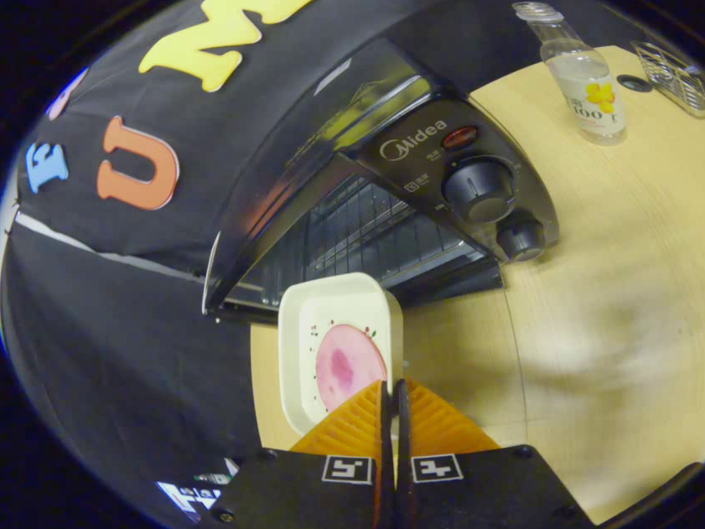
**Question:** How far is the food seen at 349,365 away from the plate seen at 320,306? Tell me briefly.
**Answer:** 2.5 in

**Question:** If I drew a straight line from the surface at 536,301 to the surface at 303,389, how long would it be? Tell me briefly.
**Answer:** approx 8.6 in

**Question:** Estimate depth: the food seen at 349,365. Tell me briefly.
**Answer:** 6.6 in, roughly.

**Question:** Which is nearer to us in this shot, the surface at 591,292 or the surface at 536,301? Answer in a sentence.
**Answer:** It's the surface at 591,292.

